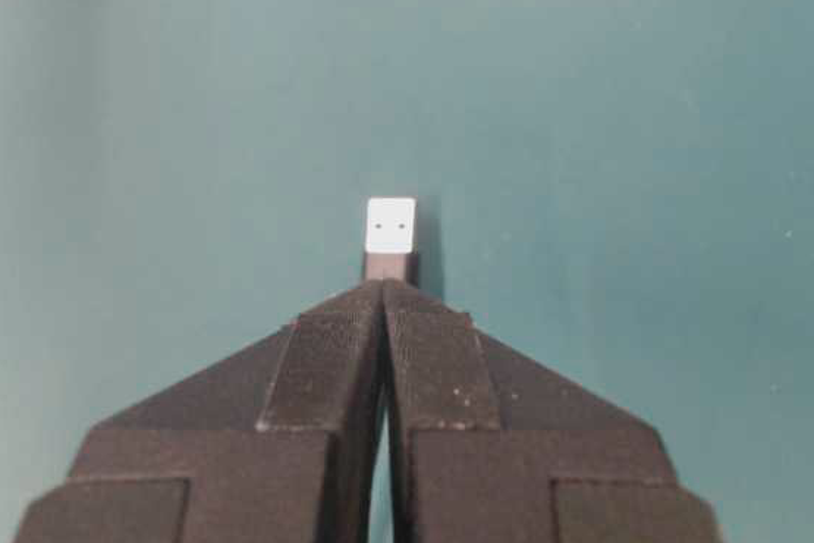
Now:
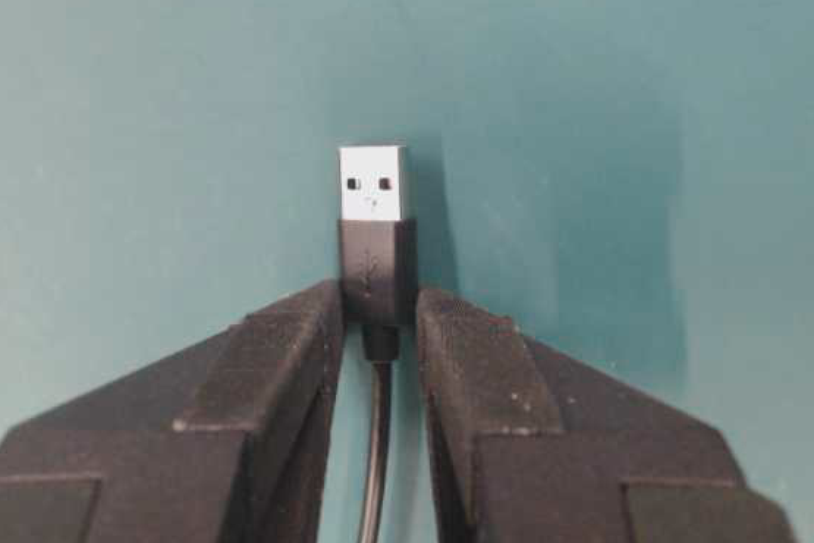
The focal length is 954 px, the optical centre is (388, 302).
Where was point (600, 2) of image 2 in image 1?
[557, 117]
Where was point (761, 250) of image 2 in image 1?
[666, 296]
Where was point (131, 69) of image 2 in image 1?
[217, 135]
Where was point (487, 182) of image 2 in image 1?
[471, 234]
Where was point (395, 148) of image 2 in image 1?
[409, 200]
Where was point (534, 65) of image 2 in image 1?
[509, 156]
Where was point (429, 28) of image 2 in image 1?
[436, 125]
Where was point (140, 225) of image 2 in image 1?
[208, 247]
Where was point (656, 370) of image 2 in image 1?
[589, 381]
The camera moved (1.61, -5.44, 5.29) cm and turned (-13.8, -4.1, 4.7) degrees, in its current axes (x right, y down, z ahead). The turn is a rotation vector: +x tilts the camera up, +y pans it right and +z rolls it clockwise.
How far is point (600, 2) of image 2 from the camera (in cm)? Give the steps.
In image 1: (557, 117)
Lens distortion: small
Corrected for the turn = (557, 117) rotated by (13.8, 4.1, -4.7) degrees = (619, -161)
Disparity in y = -161 − 2 = -163 px
Pixels from centre = -161 − 302 = -463 px
Depth = (focal length × move down − pixels from centre × move ahead) ÷ disparity = (954 × (-5.44) − (-463) × 5.29) ÷ (-163) = (-5189.76 − (-2449.27)) ÷ (-163) = -2740.49 ÷ (-163) = 16.8 cm
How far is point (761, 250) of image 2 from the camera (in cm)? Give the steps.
In image 1: (666, 296)
Lens distortion: small
Corrected for the turn = (666, 296) rotated by (13.8, 4.1, -4.7) degrees = (742, 31)
Disparity in y = 31 − 250 = -219 px
Pixels from centre = 31 − 302 = -271 px
Depth = (focal length × move down − pixels from centre × move ahead) ÷ disparity = (954 × (-5.44) − (-271) × 5.29) ÷ (-219) = (-5189.76 − (-1433.59)) ÷ (-219) = -3756.17 ÷ (-219) = 17.2 cm
